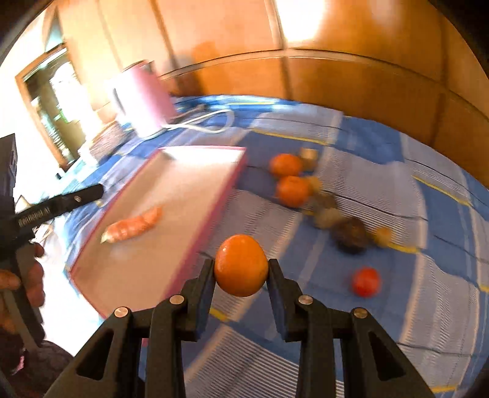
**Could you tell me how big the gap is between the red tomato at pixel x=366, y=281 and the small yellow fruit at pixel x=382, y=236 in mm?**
35

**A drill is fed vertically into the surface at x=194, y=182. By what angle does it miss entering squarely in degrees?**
1

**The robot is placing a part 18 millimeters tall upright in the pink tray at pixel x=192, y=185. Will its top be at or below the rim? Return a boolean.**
true

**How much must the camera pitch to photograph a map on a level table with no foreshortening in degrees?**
44

